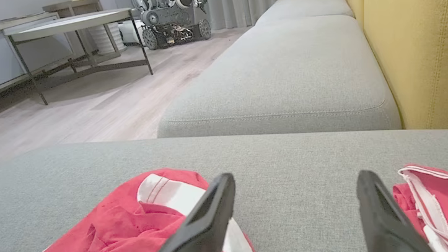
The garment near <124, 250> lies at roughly 24 centimeters from the camera.
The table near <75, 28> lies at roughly 217 centimeters from the camera.
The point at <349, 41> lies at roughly 100 centimeters from the camera.
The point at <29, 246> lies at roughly 37 centimeters from the camera.
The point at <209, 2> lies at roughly 387 centimeters from the camera.
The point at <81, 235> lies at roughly 32 centimeters from the camera.
